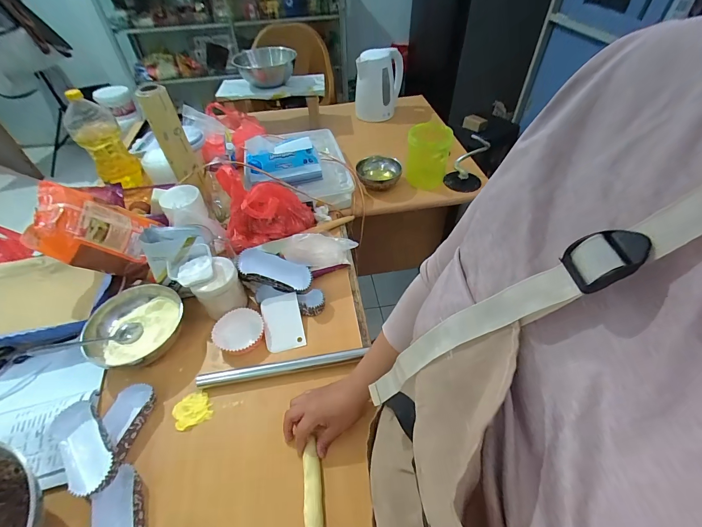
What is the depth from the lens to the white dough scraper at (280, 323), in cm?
66.2
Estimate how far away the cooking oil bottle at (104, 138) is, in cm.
84.4
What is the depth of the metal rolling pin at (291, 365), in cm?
59.3
